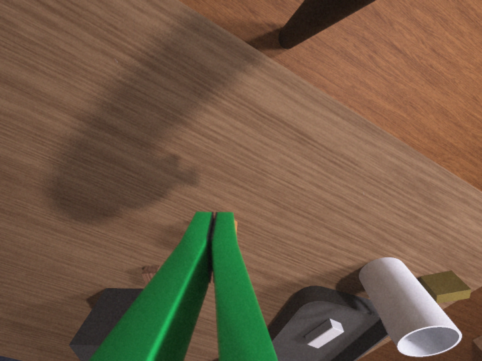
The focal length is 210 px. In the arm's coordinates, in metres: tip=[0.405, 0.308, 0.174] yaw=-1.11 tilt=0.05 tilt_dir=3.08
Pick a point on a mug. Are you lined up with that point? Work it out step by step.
Mug: pixel (408, 309)
Spot straight below the gripper: (235, 130)
Error right in the image ≈ 0.241 m
Error up in the image ≈ -0.218 m
Image right, in the arm's axes = (cos(yaw), sin(yaw)) = (cos(-1.11), sin(-1.11)) = (0.445, -0.896)
Image up, in the arm's axes = (-sin(yaw), cos(yaw)) = (0.896, 0.445)
Move = error right × image right + error up × image up = 0.241 × (0.445, -0.896) + (-0.218) × (0.896, 0.445) = (-0.088, -0.313) m
New position = tip + move = (0.405, 0.308) + (-0.088, -0.313) = (0.317, -0.005) m
Length of the move = √((-0.088)² + (-0.313)²) = 0.325 m
Lined up (within 0.02 m)? 0.325 ≥ 0.02, so no
